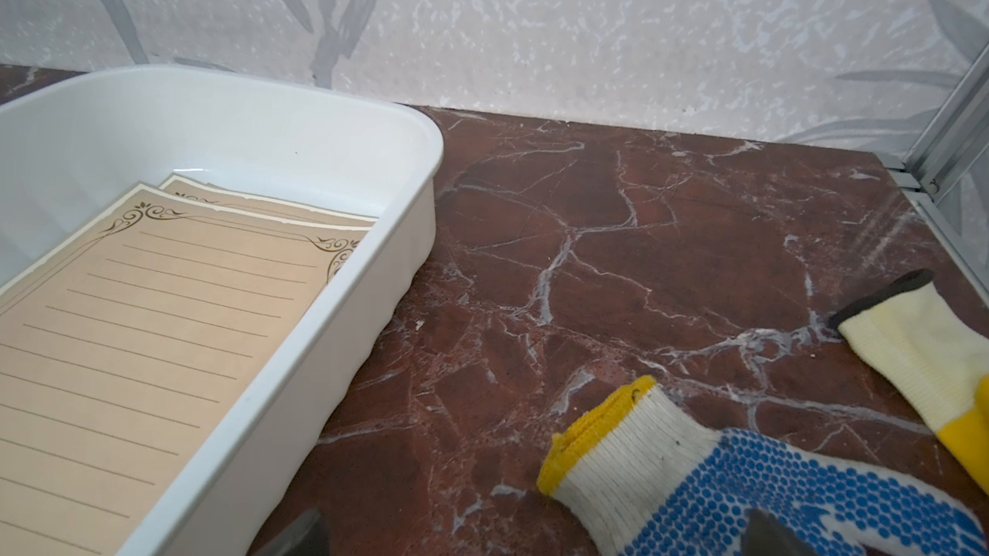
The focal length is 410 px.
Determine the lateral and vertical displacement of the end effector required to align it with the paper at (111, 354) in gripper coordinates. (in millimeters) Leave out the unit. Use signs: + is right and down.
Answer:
[-213, 31]
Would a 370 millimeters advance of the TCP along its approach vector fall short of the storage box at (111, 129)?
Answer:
no
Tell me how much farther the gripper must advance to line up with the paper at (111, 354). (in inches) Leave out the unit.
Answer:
4.2
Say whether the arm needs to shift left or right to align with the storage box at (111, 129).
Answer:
left
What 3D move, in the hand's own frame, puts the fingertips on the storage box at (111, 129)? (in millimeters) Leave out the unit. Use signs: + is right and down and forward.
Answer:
[-257, -58, 200]
